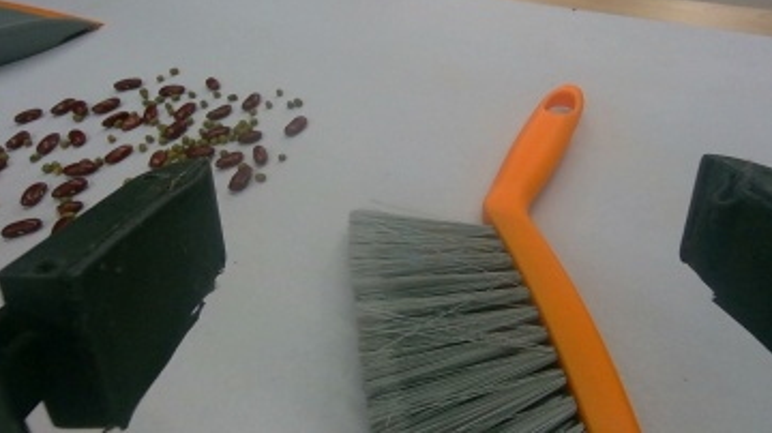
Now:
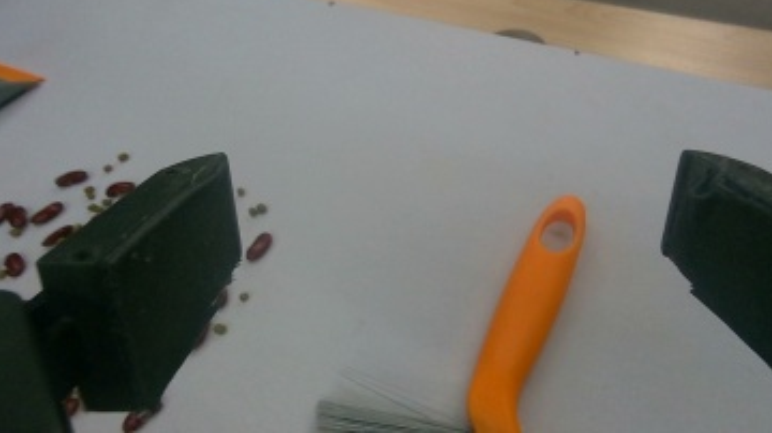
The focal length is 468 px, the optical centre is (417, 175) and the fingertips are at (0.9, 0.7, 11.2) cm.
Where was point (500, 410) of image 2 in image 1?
[514, 208]
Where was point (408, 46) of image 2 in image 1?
[425, 5]
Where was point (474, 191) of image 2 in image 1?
[486, 91]
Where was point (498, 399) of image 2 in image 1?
[512, 201]
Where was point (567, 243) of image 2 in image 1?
[568, 114]
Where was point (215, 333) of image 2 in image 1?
[256, 181]
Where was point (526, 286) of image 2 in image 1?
[534, 133]
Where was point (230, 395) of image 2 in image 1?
[269, 221]
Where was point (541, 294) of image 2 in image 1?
[547, 139]
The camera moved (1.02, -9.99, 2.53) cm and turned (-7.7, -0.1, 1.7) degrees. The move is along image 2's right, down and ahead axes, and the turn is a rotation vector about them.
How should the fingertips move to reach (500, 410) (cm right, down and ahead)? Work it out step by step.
Same point in image 1: (514, 208)
Lens distortion: small
Without the rotation = (514, 208) rotated by (7.7, 0.1, -1.7) degrees = (515, 142)
Parallax in y = 142 - 410 = -268 px
Pixels from centre = 142 - 175 = -33 px
Depth = (focal length · move down - pixels from centre · move ahead) / parallax = (468 · (-9.99) - (-33) · 2.53) / (-268) = (-4675.32 - (-83.49)) / (-268) = -4591.83 / (-268) = 17.1 cm
Right of the camera = (x - centre x) · depth / focal length = (500 - 417) · 17.1 / 468 = 3.0 cm
Down from the camera = (y - centre y) · depth / focal length = (410 - 175) · 17.1 / 468 = 8.6 cm
Offset = (right, down, depth) - fingertips = (3.0, 8.6, 17.1) - (0.9, 0.7, 11.2) = (2.1, 7.9, 5.9) cm
Between the fingers? no
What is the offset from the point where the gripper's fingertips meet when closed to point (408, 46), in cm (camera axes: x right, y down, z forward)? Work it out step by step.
Same point in image 1: (425, 5)
Lens distortion: small
Without the rotation = (425, 5) rotated by (7.7, 0.1, -1.7) degrees = (420, -71)
Parallax in y = -71 - 46 = -117 px
Pixels from centre = -71 - 175 = -246 px
Depth = (focal length · move down - pixels from centre · move ahead) / parallax = (468 · (-9.99) - (-246) · 2.53) / (-117) = (-4675.32 - (-622.38)) / (-117) = -4052.94 / (-117) = 34.6 cm
Right of the camera = (x - centre x) · depth / focal length = (408 - 417) · 34.6 / 468 = -0.7 cm
Down from the camera = (y - centre y) · depth / focal length = (46 - 175) · 34.6 / 468 = -9.5 cm
Offset = (right, down, depth) - fingertips = (-0.7, -9.5, 34.6) - (0.9, 0.7, 11.2) = (-1.6, -10.2, 23.4) cm
Between the fingers? no
